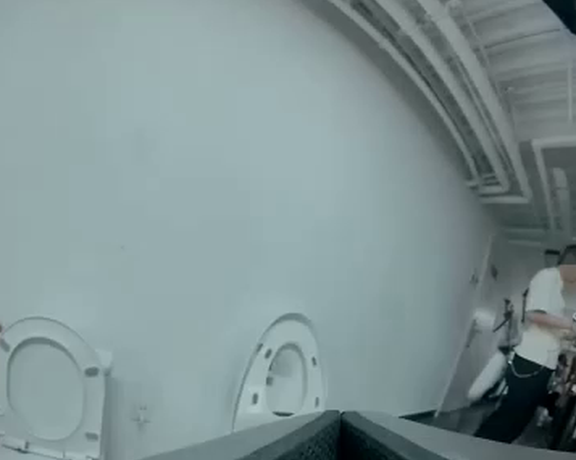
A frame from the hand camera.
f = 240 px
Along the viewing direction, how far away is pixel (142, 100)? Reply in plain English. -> Pixel (142, 100) sits 85.4 cm from the camera.
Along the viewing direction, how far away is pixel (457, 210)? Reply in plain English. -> Pixel (457, 210) sits 184.3 cm from the camera.
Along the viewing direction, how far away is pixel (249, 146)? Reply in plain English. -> Pixel (249, 146) sits 104.2 cm from the camera.
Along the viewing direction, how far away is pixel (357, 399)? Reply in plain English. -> Pixel (357, 399) sits 129.9 cm from the camera.
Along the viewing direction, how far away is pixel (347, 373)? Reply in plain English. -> Pixel (347, 373) sits 126.2 cm from the camera.
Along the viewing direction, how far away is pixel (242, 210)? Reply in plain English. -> Pixel (242, 210) sits 102.7 cm from the camera.
